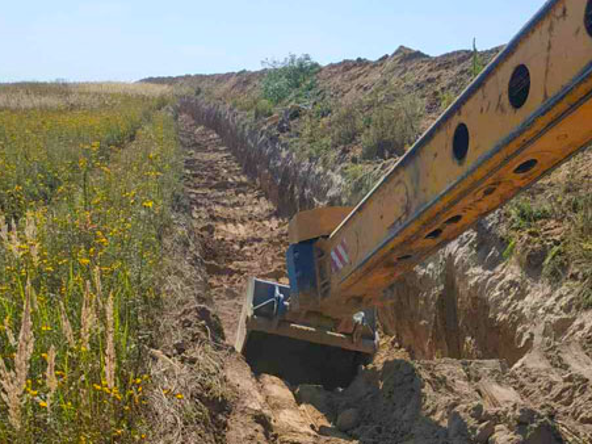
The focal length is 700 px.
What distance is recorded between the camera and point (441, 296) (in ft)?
21.8

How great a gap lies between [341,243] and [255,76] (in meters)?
36.0

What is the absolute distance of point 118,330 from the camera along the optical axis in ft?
13.8

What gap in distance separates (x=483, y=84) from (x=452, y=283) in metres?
3.69

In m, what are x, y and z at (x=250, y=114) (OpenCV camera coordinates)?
(-1.37, -3.21, 20.94)

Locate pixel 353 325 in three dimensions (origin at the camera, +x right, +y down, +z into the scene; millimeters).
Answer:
(500, 891, 6033)

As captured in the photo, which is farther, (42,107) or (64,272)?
(42,107)

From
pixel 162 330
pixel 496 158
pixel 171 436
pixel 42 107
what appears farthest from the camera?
pixel 42 107

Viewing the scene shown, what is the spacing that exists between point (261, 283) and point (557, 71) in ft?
13.9

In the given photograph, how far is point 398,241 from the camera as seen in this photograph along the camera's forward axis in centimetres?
402

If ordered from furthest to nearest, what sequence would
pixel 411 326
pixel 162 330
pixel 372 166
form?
pixel 372 166, pixel 411 326, pixel 162 330

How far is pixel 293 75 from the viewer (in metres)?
23.3

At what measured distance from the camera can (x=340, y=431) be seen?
5.00m

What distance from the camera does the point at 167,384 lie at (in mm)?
4178

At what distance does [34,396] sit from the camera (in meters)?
3.42

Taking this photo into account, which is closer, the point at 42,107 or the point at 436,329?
the point at 436,329

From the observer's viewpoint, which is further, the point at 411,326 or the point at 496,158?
the point at 411,326

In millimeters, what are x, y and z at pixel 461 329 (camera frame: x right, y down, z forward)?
(1476, 954, 6209)

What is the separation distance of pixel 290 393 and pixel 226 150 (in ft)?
55.0

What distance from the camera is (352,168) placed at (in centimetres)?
982

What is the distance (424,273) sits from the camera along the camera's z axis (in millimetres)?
7035

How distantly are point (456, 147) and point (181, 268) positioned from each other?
451 centimetres

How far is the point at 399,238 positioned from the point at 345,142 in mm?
7713
